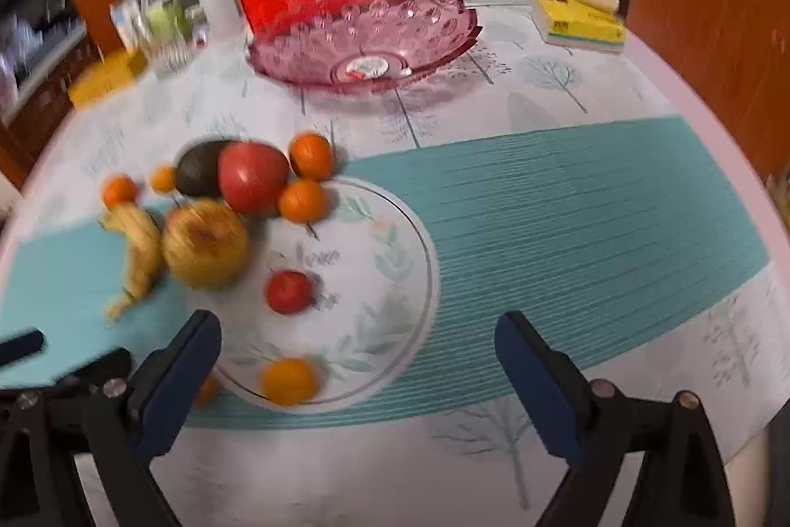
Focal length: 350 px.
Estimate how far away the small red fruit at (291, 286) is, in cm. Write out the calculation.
True span ≈ 3.2 cm
Endpoints: (291, 269), (291, 315)
Span in pixels = 315 - 269 = 46 px
Distance from the camera = focal length * true span / span in pixels = 350 * 3.2 / 46 = 24.3 cm
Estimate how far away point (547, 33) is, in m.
0.407
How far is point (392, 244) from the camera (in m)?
0.273
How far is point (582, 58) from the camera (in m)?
0.392
